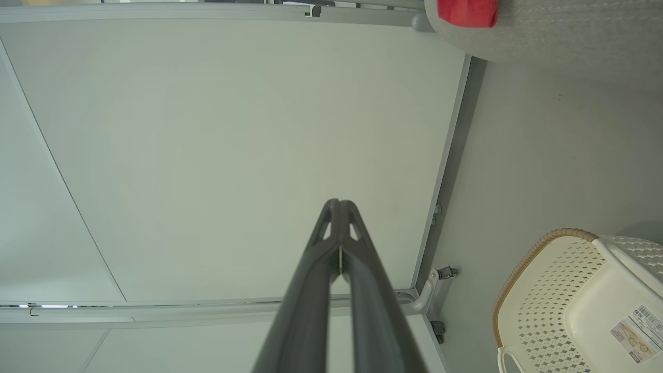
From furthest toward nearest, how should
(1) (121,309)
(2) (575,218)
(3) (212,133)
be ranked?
(1) (121,309) → (3) (212,133) → (2) (575,218)

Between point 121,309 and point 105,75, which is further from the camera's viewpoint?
point 121,309

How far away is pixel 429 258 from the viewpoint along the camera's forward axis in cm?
102.4

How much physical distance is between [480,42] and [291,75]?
0.485 m

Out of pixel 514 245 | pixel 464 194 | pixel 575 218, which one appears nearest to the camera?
pixel 575 218

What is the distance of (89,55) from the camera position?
0.594 metres

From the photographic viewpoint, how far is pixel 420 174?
2.671 ft

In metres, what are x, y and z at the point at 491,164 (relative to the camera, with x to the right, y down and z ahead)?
(0.434, -0.059, 0.680)

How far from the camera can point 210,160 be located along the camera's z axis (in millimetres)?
742

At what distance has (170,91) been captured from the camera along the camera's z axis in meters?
0.649

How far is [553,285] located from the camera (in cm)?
41.7

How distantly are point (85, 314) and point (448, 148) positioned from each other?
55.64 inches

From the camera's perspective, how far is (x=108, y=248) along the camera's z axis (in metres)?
0.860

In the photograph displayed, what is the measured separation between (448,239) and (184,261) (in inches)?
37.66

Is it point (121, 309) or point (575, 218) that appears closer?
point (575, 218)

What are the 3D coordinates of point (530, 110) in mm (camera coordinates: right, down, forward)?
(442, -168, 548)

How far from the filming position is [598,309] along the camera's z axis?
404 millimetres

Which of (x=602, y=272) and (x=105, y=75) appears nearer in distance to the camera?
(x=602, y=272)

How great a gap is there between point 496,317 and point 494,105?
51.0 centimetres

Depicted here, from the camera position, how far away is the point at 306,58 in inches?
25.18

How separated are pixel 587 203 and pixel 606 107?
0.545 ft

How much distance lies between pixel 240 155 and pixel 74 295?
920 mm

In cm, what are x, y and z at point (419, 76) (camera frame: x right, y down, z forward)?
(23.8, -29.6, 67.5)
